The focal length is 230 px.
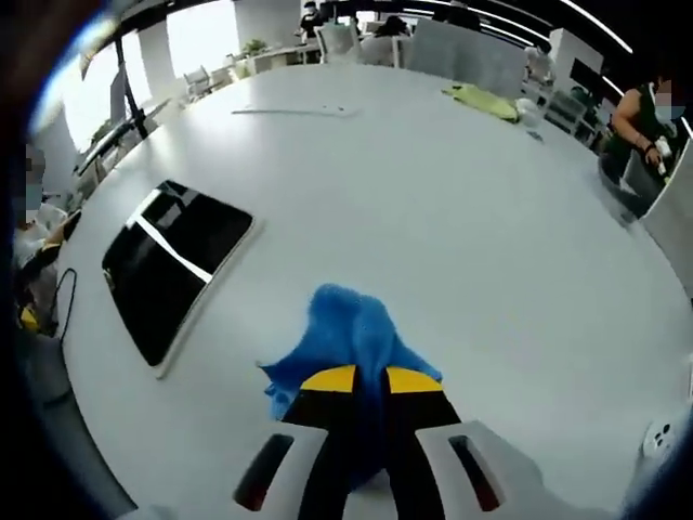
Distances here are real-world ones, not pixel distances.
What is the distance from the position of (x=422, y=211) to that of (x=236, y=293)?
16.7cm

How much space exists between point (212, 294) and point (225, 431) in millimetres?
101

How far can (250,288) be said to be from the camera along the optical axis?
15.2 centimetres

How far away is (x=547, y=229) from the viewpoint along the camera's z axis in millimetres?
192

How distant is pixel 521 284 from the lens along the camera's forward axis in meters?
0.156

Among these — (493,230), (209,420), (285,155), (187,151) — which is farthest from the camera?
(187,151)

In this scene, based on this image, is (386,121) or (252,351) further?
(386,121)

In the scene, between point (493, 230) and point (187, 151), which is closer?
point (493, 230)

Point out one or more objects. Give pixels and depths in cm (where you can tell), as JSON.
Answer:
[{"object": "crumpled blue cloth", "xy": [347, 330], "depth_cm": 11.8}, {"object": "mirror", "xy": [172, 267]}, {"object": "small cup", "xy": [530, 112]}, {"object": "yellow-green cloth", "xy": [482, 102], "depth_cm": 41.4}]

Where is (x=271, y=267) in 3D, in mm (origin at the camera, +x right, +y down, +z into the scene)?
(-66, 1, 162)

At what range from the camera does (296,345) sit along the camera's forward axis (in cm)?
13.3

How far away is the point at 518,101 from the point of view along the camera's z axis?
1.346 ft

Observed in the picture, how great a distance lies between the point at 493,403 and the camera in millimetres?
110

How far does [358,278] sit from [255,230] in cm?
9.7

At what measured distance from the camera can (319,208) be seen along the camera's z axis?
193mm

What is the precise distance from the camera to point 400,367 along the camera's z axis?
112 mm

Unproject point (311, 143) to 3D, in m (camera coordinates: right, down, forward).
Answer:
(-0.062, -0.155, 0.258)

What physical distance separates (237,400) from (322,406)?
0.267ft
